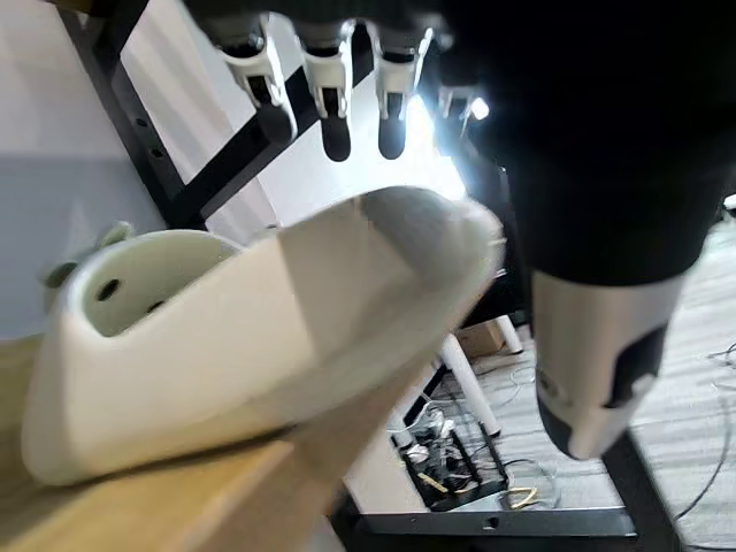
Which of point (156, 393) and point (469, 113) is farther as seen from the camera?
point (469, 113)

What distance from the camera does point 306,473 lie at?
0.259ft

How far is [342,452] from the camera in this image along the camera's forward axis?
0.084m

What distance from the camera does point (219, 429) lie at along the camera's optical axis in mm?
76

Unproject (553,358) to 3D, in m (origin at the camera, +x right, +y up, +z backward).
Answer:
(0.037, -0.018, -0.072)

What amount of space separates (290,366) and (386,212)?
43 millimetres

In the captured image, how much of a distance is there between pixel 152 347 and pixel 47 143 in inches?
12.83

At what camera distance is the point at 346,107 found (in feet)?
0.511

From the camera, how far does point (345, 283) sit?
0.085 meters

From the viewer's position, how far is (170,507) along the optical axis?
68 mm

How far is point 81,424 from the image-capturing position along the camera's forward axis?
8.4 cm

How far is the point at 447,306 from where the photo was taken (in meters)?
0.078

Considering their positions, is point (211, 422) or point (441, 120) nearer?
point (211, 422)

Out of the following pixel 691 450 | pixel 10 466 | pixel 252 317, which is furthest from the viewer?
pixel 691 450

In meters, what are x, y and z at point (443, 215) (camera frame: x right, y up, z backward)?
(0.016, 0.014, -0.082)

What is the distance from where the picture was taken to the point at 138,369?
0.289ft

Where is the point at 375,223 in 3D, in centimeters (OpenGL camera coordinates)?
(0.0, 1.2, -8.4)

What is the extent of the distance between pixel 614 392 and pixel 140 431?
10.3cm

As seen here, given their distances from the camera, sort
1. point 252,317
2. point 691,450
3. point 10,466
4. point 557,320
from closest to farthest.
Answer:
point 557,320, point 252,317, point 10,466, point 691,450

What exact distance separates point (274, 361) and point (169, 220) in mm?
330

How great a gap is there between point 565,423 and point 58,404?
129 mm
